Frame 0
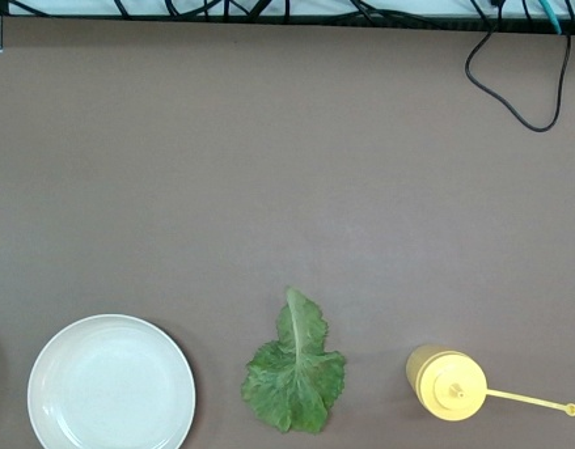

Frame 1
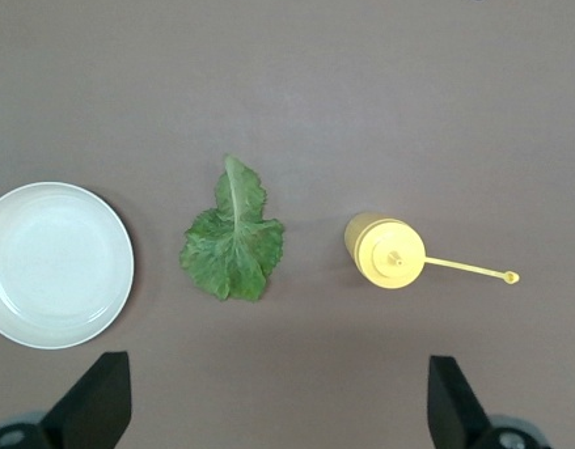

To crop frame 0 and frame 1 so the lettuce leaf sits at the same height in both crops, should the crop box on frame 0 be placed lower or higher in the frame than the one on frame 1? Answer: lower
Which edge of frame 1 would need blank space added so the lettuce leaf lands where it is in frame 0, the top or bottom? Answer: top
